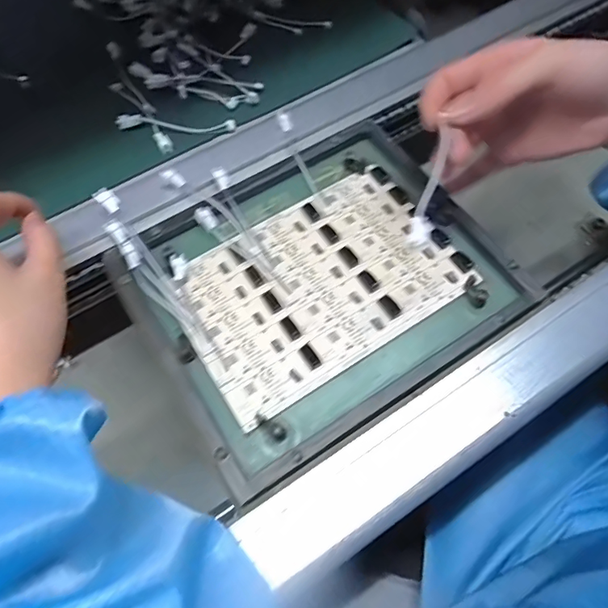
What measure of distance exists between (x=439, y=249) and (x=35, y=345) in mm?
266

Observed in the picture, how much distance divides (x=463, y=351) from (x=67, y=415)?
0.231m

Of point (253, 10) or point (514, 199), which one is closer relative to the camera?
point (253, 10)

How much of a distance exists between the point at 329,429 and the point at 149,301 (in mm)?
151

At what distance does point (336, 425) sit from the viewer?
28.7cm

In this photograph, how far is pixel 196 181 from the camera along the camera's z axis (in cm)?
35.7

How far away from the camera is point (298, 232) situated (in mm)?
355

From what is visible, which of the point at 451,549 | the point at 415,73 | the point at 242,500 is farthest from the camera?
the point at 451,549

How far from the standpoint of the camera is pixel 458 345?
310 mm

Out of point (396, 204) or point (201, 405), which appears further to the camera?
point (396, 204)

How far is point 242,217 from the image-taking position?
35.1cm

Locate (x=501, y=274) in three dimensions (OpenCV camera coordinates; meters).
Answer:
(0.139, -0.021, 0.333)

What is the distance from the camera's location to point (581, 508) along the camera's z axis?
456mm

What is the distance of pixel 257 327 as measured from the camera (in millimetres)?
323

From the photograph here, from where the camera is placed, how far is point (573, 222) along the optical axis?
47.2 centimetres

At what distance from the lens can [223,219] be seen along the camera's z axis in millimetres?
352

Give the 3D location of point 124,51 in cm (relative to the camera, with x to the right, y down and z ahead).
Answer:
(-16.6, -23.4, 43.6)

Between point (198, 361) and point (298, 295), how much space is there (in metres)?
0.082

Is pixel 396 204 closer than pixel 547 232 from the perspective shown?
Yes

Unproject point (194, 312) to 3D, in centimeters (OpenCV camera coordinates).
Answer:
(-7.5, 0.6, 32.6)

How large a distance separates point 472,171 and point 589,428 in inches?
13.41

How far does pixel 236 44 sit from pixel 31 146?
235 mm

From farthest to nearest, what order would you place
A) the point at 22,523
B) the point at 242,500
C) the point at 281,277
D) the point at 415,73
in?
the point at 415,73 > the point at 281,277 > the point at 242,500 > the point at 22,523
